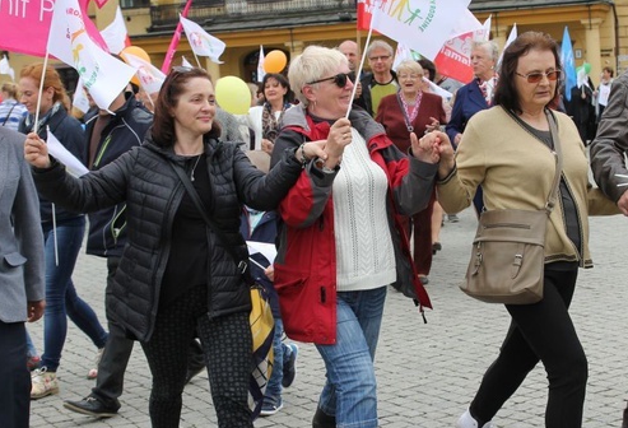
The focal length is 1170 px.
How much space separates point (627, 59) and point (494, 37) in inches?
179

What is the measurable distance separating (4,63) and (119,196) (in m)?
12.8

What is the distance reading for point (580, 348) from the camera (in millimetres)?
4631

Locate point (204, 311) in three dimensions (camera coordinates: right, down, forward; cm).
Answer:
(-45, 40, 477)

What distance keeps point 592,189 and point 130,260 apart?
204cm

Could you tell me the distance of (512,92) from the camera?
4.84m

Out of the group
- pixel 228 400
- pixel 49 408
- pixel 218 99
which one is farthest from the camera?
pixel 218 99

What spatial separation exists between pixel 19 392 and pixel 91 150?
221 centimetres

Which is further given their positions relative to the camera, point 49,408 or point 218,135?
point 49,408

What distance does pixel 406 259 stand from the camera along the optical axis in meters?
4.88

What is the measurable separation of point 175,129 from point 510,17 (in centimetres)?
3587

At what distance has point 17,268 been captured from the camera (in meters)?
5.11

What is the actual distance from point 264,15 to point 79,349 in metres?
35.9

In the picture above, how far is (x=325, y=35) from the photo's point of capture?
41.8 meters

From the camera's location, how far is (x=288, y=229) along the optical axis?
473 cm

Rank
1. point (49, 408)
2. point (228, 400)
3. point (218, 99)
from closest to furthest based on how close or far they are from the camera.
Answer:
point (228, 400)
point (49, 408)
point (218, 99)

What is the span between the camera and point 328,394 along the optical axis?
5160mm

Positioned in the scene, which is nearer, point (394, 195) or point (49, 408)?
point (394, 195)

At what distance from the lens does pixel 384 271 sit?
476 centimetres

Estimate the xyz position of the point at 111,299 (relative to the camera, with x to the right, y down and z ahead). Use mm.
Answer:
(-848, 360, 4898)

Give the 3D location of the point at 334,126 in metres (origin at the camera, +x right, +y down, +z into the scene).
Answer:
(0.08, -0.32, 4.35)

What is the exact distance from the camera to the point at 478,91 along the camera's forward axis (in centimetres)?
1058

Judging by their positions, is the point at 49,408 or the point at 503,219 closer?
the point at 503,219
